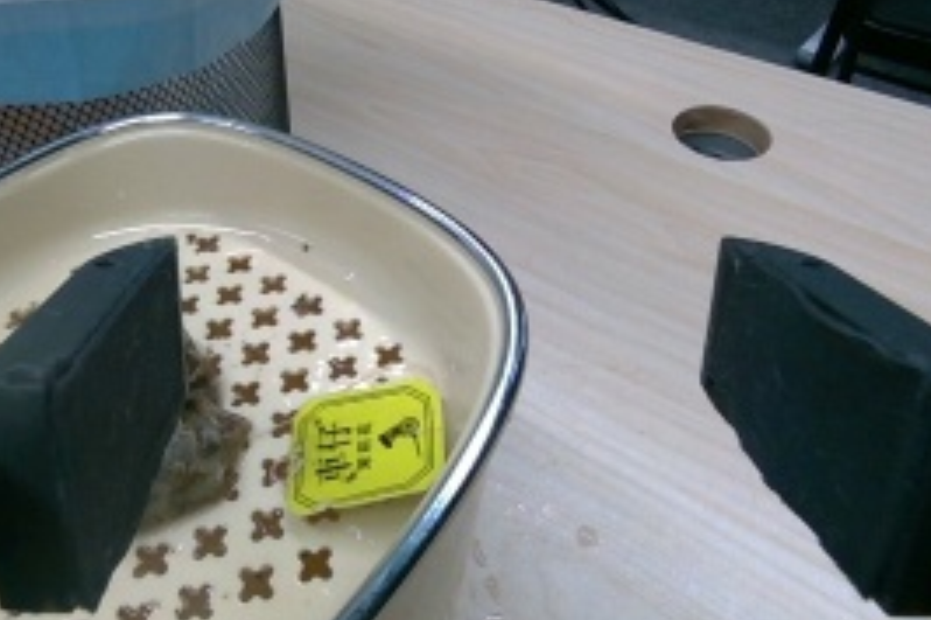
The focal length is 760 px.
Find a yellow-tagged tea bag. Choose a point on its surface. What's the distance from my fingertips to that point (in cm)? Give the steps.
Where the fingertips would meet: at (436, 275), depth ~ 11.2 cm
Yellow-tagged tea bag: at (337, 450), depth ~ 15.4 cm
Ahead = object depth - fingertip depth = 15.4 - 11.2 = 4.2 cm
Right of the fingertips ~ -1.7 cm
Down from the fingertips ~ 3.8 cm
Straight-line distance = sqrt(ahead**2 + right**2 + down**2) = sqrt(4.2**2 + (-1.7)**2 + 3.8**2) = 5.9 cm
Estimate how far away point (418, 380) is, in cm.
16.4
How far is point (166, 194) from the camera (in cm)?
21.0
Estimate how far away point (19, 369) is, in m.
0.07
